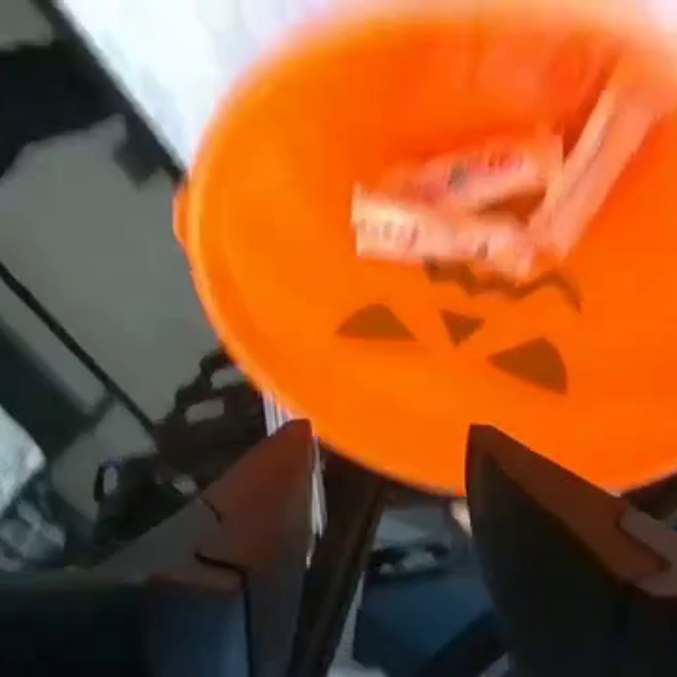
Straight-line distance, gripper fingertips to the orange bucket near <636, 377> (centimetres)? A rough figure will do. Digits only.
11
